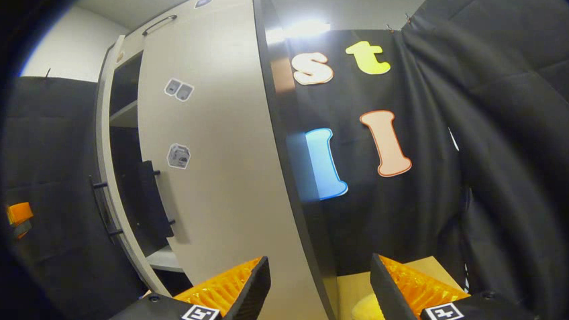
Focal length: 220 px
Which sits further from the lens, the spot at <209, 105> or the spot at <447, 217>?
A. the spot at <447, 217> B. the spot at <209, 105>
A.
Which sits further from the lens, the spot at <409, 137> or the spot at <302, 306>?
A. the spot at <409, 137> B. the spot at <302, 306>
A.
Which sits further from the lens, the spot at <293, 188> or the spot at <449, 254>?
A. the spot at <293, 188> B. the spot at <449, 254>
B.
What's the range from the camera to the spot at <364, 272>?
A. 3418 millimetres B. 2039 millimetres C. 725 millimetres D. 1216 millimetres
C.
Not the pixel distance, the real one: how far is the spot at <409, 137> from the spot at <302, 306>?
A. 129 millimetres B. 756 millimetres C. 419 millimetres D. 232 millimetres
B.
